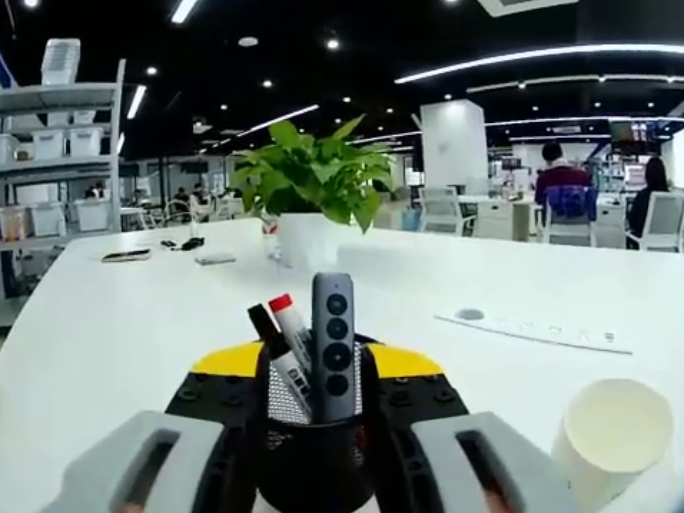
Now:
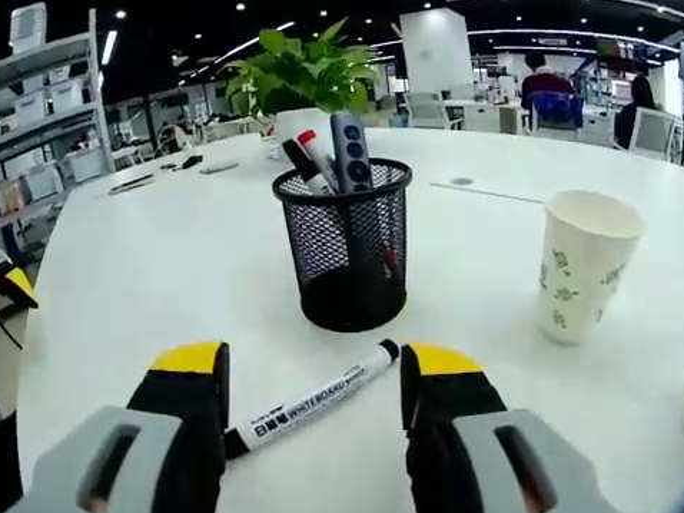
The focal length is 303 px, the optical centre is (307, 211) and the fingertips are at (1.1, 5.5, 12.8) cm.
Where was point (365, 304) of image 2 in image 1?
[322, 502]
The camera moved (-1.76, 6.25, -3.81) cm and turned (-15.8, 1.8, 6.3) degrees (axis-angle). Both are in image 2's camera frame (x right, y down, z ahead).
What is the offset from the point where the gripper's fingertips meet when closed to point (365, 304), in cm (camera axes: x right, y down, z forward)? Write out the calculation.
Match in image 1: (322, 502)
Lens distortion: too large to triangulate
Estimated depth ≈ 18.4 cm
Right of the camera ≈ 3.7 cm
Down from the camera ≈ 5.9 cm
Offset = (right, down, depth) − fingertips = (3.7, 5.9, 18.4) − (1.1, 5.5, 12.8) = (2.6, 0.4, 5.6) cm
Is that point where the fingertips would close? no
